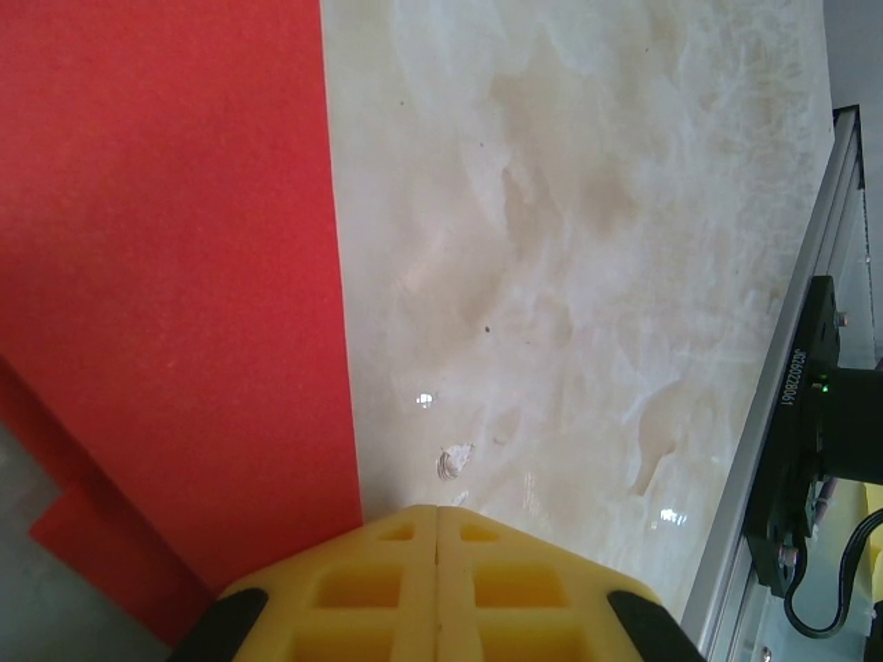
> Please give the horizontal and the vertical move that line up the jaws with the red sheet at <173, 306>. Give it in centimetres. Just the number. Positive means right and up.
(-3.1, 4.7)
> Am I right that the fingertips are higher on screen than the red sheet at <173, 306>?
no
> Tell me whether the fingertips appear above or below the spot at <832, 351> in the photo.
below
